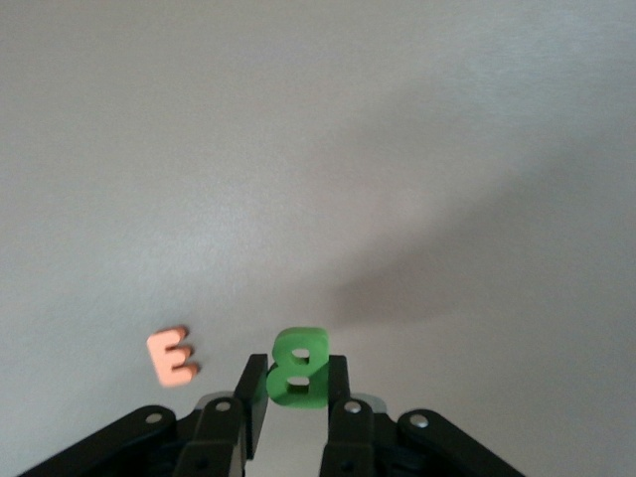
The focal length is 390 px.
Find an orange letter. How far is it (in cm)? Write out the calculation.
Location: (169, 358)
Edges: (164, 331), (180, 385)
Span in the image = sqrt((180 - 164)**2 + (385 - 331)**2) = 56 px
Physical span ~ 3.3 cm
Distance = focal length * physical span / span in the image = 390 * 3.3 / 56 = 23.0 cm
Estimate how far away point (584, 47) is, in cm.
18.5
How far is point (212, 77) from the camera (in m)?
0.20
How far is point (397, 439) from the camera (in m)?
0.11
